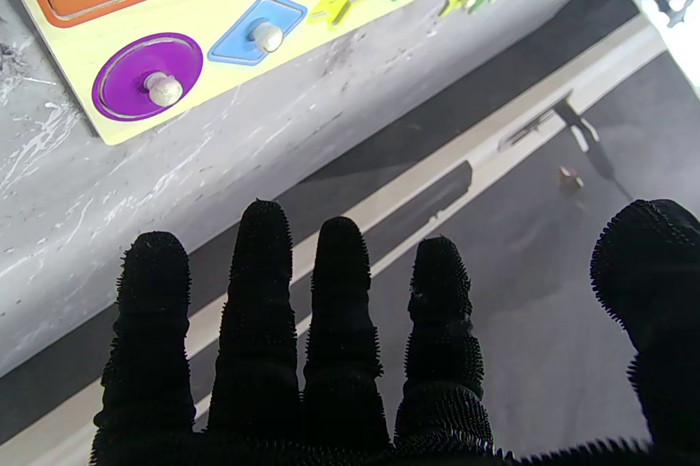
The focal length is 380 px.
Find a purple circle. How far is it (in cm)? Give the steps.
Location: (165, 53)
Edge pixels: (99, 111), (195, 42)
Span in pixels = √((195 − 99)² + (111 − 42)²) = 118 px
True span ≈ 4.9 cm
Depth = focal length × true span ÷ span in pixels = 380 × 4.9 ÷ 118 = 15.8 cm
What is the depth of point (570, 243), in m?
0.685
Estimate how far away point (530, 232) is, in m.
0.663
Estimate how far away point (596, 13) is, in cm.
82.0
